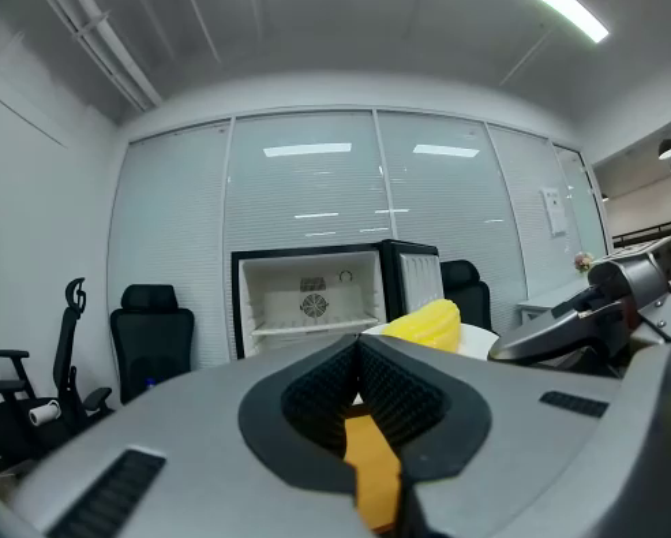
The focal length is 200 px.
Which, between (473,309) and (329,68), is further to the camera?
(329,68)

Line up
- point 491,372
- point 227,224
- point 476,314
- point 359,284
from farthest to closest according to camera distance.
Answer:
point 227,224 > point 476,314 > point 359,284 > point 491,372

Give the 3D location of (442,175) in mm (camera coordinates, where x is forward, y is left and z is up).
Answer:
(1243, -761, 655)

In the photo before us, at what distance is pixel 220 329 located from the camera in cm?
113.6

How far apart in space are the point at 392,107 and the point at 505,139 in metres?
1.162

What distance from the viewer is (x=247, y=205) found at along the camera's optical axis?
3.877ft

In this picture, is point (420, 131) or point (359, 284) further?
point (420, 131)

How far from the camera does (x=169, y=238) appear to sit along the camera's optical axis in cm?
115.8

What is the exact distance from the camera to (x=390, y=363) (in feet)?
0.282

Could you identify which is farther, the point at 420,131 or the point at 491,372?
the point at 420,131

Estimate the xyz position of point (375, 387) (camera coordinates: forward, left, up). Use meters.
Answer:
(0.097, -0.019, -0.060)

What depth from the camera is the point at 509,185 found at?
4.154 feet

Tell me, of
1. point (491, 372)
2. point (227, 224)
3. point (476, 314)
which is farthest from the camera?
point (227, 224)

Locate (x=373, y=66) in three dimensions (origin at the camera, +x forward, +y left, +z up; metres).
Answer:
(1.284, -0.296, 1.795)

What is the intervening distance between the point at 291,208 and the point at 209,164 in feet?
2.281

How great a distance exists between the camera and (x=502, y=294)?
120.8cm

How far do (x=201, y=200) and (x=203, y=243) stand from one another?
294 mm

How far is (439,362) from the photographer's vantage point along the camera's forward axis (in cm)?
7.7

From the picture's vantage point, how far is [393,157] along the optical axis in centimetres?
123.6

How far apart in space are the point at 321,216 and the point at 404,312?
0.852m

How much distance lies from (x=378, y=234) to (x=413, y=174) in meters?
0.516

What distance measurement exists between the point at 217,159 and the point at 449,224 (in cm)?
164.9

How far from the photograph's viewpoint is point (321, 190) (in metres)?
1.199
